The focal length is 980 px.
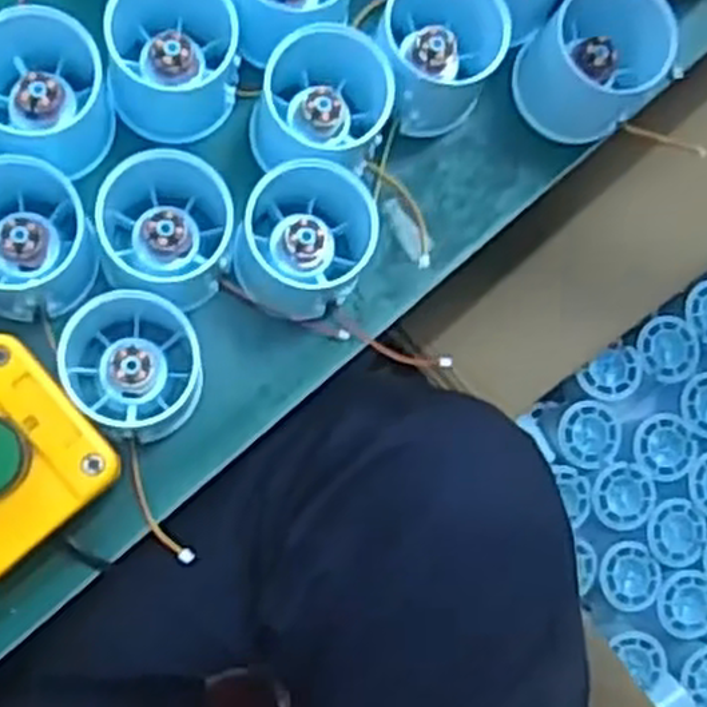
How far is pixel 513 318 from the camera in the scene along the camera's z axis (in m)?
0.776

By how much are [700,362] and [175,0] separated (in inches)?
23.77

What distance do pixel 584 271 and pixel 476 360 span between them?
110 mm

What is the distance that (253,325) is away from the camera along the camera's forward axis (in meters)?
0.417

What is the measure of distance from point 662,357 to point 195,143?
21.86 inches

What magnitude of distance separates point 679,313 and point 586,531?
207 mm

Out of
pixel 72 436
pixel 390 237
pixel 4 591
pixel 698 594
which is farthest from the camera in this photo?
pixel 698 594

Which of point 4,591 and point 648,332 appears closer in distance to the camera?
point 4,591

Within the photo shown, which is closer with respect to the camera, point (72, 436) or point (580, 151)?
point (72, 436)

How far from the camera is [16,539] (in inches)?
13.08

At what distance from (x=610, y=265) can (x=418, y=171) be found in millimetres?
386

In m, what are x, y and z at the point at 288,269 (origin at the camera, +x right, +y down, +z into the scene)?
(-0.027, -0.035, 0.403)

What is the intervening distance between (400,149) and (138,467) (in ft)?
0.588

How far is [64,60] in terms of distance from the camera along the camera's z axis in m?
0.408

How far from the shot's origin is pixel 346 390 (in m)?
0.445

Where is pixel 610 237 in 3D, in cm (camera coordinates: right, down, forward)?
(19.9, -9.0, 77.5)

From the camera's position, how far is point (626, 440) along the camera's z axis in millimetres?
828

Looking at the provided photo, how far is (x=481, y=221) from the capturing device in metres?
0.443

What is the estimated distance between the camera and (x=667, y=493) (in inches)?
32.54

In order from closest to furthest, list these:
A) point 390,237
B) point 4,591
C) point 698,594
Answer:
point 4,591, point 390,237, point 698,594

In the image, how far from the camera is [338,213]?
42.4cm

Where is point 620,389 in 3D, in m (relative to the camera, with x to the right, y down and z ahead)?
(0.226, 0.031, 0.841)

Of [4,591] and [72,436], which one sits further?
[4,591]
